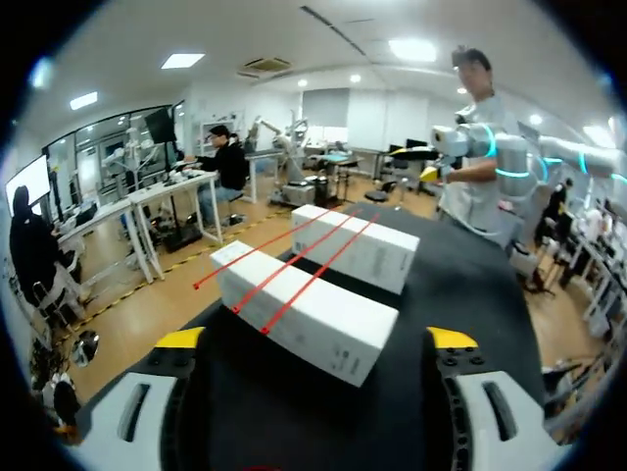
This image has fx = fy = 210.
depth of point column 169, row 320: 1105 mm
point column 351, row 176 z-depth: 5130 mm
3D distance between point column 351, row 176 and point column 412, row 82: 2884 mm
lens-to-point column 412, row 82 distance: 3101 mm
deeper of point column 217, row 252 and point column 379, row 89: Point column 379, row 89
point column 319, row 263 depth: 489 mm
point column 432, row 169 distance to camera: 395 mm
